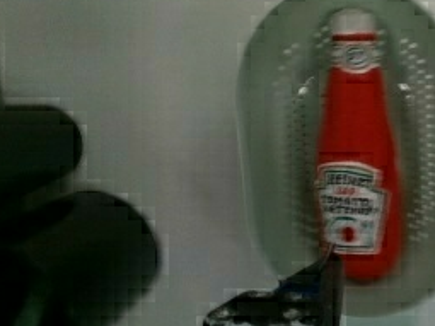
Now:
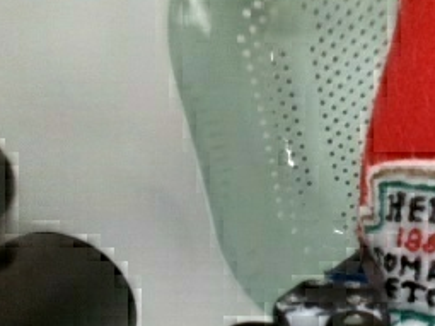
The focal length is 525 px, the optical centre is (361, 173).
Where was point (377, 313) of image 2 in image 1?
on the gripper
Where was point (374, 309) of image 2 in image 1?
on the gripper
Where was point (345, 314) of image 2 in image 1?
on the gripper
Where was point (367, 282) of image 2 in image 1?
on the gripper
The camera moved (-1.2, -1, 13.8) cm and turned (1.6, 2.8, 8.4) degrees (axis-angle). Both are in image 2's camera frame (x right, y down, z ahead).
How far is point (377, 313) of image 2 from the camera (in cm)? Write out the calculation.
Same point in image 1: it moves with the camera, so can't triangulate
Estimated depth ≈ 11.7 cm
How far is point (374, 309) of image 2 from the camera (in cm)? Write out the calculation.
Same point in image 1: it moves with the camera, so can't triangulate
Estimated depth ≈ 11.8 cm
